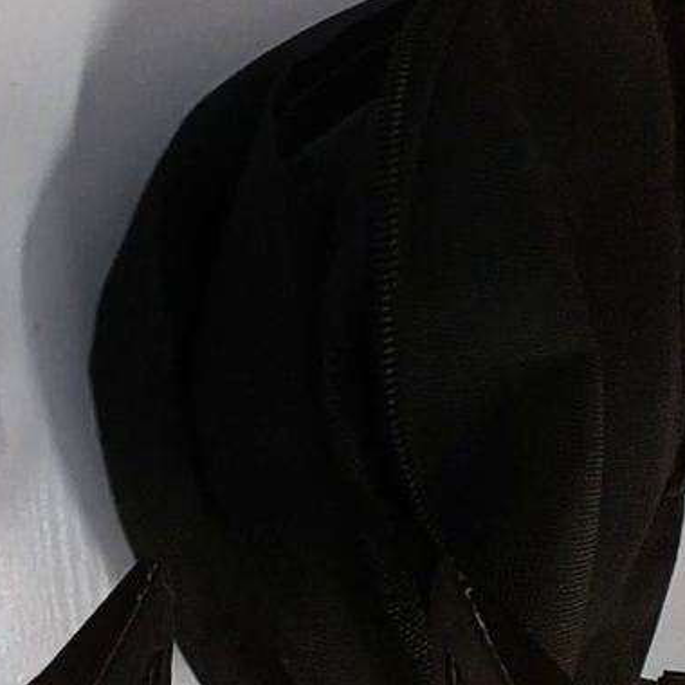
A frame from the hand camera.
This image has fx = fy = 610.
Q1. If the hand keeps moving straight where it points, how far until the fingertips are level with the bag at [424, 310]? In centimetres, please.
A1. about 2.7cm

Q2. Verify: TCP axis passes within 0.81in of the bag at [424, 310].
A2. no

